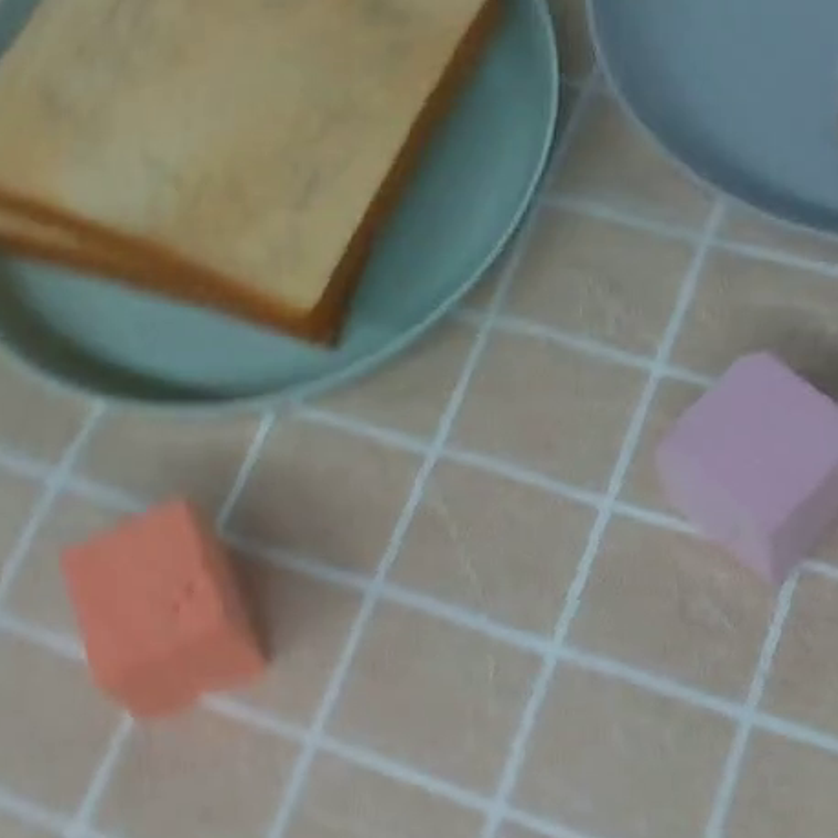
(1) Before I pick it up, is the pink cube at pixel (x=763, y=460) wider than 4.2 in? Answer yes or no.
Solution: no
